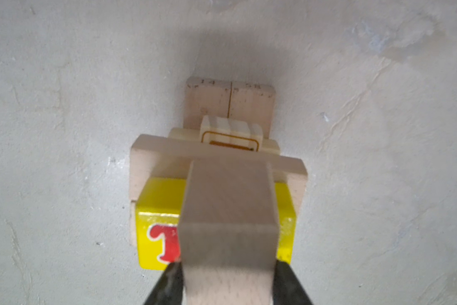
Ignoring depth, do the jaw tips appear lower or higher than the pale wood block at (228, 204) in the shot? Lower.
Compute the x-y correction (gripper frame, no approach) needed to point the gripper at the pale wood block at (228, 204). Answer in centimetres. Right 0.1cm and up 2.7cm.
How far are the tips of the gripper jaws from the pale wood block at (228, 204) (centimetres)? 2.8cm.
